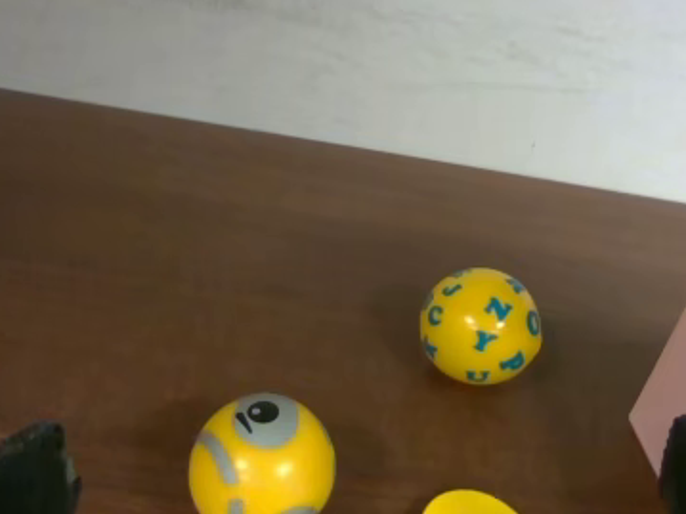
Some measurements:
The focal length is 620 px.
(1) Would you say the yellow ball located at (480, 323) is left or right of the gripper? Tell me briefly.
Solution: Right!
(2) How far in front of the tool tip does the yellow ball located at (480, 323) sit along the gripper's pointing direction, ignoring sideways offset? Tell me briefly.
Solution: Still 197 mm.
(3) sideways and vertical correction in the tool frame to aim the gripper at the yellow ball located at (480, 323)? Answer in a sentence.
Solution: Go 55 mm to the right and 112 mm down.
